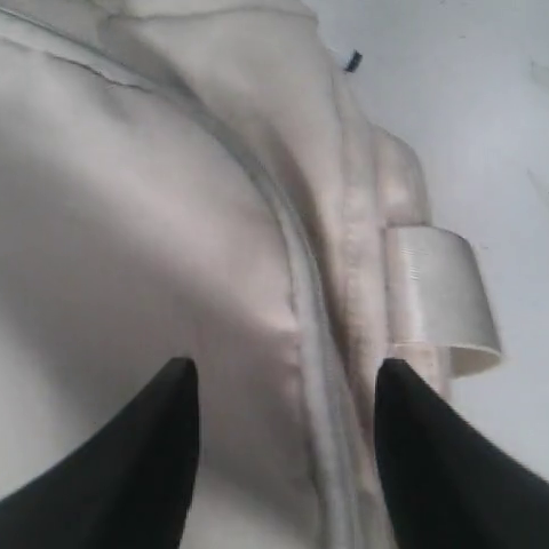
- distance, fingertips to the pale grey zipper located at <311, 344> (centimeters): 4.4
